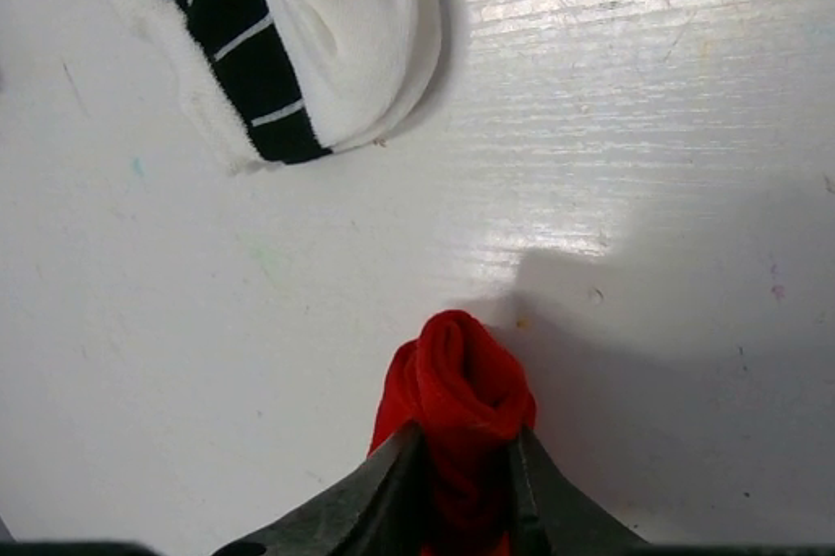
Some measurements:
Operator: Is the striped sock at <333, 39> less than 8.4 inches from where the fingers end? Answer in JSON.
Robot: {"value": true}
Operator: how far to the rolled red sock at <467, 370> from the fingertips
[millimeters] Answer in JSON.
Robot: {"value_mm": 16}
